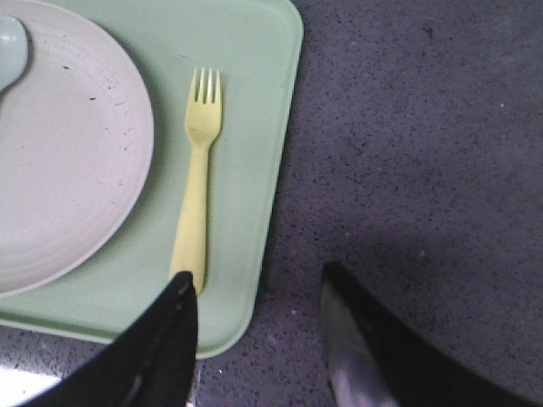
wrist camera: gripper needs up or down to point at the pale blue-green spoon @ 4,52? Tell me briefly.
Up, in its own frame.
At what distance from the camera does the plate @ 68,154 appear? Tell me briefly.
Estimated at 30.4 cm.
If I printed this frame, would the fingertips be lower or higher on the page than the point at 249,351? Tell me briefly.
The fingertips are higher in the frame.
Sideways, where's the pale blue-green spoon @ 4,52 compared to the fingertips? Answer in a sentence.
It's 17.5 cm left.
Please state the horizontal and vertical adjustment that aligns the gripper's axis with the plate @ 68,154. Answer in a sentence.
Move 13.0 cm left and 2.1 cm down.
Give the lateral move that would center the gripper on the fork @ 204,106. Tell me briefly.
Roughly 4.0 cm left for the fork @ 204,106.
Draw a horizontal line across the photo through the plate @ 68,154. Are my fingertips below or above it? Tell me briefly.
The fingertips appear below the plate @ 68,154 in the photo.
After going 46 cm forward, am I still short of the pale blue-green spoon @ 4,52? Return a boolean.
False
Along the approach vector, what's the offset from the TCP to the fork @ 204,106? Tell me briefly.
21.7 cm more.
